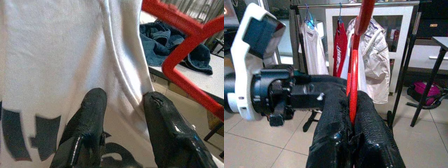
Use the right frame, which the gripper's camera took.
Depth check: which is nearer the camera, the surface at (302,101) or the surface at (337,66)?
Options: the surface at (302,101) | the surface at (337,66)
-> the surface at (302,101)
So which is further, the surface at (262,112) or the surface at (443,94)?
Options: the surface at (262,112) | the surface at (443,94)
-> the surface at (443,94)
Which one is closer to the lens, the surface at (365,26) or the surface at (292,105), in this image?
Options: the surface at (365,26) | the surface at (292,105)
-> the surface at (365,26)
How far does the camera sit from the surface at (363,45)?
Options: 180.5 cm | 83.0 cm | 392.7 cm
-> 83.0 cm
